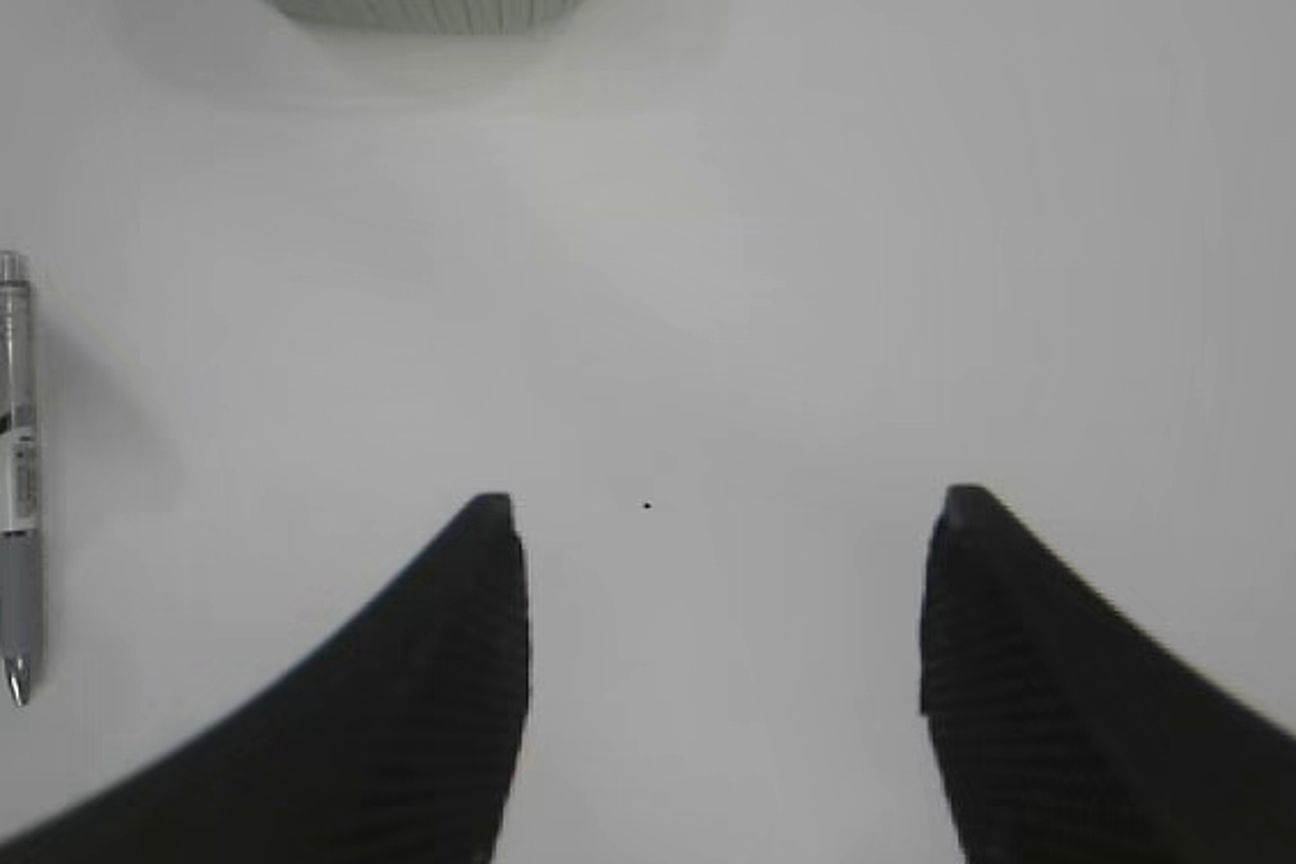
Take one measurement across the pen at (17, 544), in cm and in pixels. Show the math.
Physical span: about 15.3 cm
Endpoints: (11, 253), (21, 706)
Span in the image = sqrt((21 - 11)^2 + (706 - 253)^2) = 453 px
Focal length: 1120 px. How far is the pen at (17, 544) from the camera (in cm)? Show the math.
Distance = focal length * physical span / span in the image = 1120 * 15.3 / 453 = 37.8 cm
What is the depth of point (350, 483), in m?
0.401
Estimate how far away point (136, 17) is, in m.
0.416
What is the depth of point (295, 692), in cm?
7.9
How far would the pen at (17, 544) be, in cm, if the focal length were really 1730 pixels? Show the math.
Distance = focal length * physical span / span in the image = 1730 * 15.3 / 453 = 58.4 cm
